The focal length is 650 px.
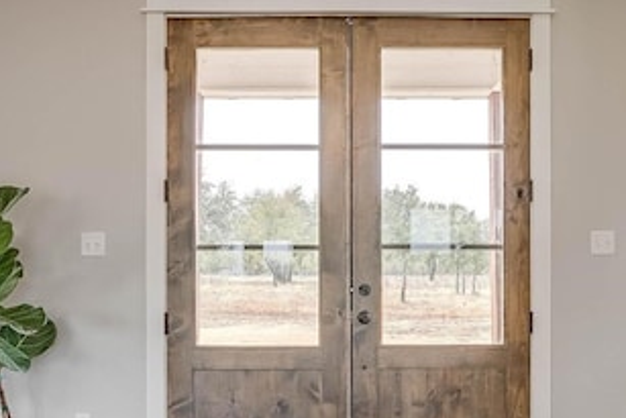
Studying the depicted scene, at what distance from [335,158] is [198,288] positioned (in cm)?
92

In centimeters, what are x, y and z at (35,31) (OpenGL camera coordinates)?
(-133, 84, -332)

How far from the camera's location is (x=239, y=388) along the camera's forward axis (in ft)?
10.1

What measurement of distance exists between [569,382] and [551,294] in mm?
440

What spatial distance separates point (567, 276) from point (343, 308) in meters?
1.10

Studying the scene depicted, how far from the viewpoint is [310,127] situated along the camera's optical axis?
10.5 ft

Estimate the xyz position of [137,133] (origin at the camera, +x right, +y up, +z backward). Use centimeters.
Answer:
(-84, 35, -324)

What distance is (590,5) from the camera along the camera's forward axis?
324 centimetres

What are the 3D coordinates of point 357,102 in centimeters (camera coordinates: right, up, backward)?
(22, 50, -319)

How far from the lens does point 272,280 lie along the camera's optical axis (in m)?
3.14

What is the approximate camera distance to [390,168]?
3175 mm

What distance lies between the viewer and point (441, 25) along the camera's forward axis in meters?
3.24

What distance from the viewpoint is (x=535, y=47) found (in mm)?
3210

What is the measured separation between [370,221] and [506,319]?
2.68 ft

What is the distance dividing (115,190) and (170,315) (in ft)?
2.15

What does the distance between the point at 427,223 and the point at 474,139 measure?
46 centimetres

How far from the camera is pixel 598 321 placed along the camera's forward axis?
3.06 metres

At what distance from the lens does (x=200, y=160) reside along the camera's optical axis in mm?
3222
